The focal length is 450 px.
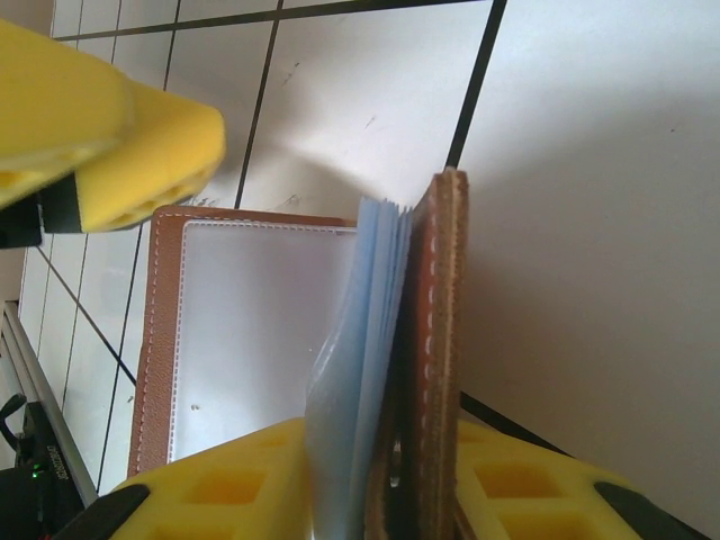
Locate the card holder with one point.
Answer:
[253, 338]

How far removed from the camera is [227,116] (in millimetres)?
197

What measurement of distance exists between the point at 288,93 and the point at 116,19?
22.7 cm

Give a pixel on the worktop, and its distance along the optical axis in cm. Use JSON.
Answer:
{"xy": [596, 203], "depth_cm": 9.3}

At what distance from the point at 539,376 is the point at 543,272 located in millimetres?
23

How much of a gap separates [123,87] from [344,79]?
7.4cm

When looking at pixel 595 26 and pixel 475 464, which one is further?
pixel 595 26

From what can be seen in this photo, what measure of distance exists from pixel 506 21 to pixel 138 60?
0.250 metres

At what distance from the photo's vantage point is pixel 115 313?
28.7 centimetres

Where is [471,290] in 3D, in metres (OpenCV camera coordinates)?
(0.028, 0.004, 0.112)

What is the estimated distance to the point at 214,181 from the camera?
20.3 cm

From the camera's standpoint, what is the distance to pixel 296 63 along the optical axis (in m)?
0.165

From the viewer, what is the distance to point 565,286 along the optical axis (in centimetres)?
9.7

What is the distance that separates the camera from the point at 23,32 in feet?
0.276

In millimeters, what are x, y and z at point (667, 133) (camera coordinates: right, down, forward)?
(59, -27, 85)

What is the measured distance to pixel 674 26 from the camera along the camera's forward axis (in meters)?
0.085

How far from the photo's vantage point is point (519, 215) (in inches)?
4.11

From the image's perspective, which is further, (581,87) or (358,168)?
(358,168)
